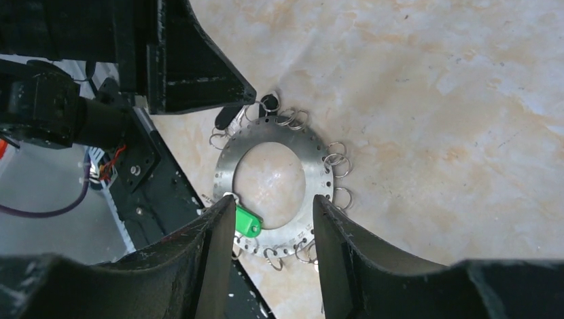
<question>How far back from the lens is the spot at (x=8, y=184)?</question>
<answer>That's 60.7 cm.</answer>
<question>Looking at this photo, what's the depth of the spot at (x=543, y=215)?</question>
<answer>18.6 cm, roughly.</answer>
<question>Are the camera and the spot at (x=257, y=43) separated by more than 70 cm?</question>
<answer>Nope.</answer>
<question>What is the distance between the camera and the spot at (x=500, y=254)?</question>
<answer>Around 19.4 cm.</answer>
